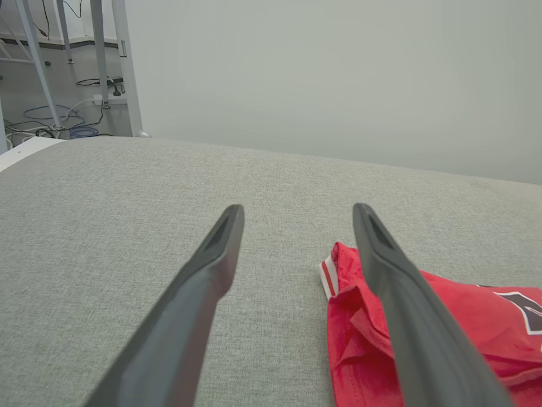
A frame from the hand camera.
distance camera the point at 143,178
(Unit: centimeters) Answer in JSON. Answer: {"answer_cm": 35.2}
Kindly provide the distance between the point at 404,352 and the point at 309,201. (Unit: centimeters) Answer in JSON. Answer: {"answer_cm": 28.0}
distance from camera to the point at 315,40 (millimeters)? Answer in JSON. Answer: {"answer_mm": 564}
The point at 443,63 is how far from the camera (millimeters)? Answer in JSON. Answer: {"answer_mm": 555}
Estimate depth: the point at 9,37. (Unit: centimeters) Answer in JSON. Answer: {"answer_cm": 216.9}
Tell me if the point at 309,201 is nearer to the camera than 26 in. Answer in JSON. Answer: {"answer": true}
